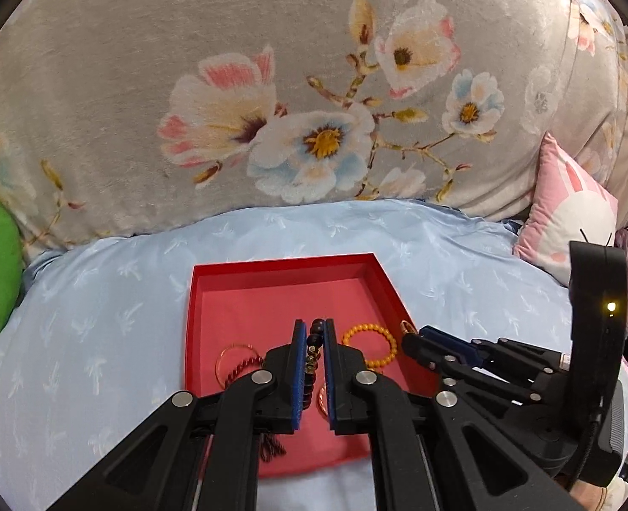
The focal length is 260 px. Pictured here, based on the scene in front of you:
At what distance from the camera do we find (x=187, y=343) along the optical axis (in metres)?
0.221

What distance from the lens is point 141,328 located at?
25.9 centimetres

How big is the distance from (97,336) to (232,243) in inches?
9.52

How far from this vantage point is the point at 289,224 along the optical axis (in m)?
0.418

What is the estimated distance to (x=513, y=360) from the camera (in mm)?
125

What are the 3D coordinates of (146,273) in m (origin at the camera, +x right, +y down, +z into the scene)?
(-0.242, 0.025, 0.320)

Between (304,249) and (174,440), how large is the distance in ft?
1.123

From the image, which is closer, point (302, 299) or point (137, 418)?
point (137, 418)

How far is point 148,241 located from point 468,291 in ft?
1.823

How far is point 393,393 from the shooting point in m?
0.067

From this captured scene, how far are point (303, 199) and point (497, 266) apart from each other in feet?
1.422

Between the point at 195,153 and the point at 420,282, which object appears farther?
the point at 420,282

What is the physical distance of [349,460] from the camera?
0.615 feet

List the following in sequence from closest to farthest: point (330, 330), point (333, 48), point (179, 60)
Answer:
1. point (330, 330)
2. point (179, 60)
3. point (333, 48)

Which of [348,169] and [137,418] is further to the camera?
[348,169]

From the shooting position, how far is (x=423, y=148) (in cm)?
45.8

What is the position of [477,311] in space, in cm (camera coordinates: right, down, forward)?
(26.7, 9.0, 35.8)

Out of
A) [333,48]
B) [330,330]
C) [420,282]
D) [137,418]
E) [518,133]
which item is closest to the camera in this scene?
[330,330]

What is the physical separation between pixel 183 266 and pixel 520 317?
575 mm

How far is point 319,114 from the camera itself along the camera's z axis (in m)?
0.359

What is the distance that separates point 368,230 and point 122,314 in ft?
1.302

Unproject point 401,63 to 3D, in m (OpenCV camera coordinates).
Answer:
(0.135, -0.299, 0.308)

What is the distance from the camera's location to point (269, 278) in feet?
1.110
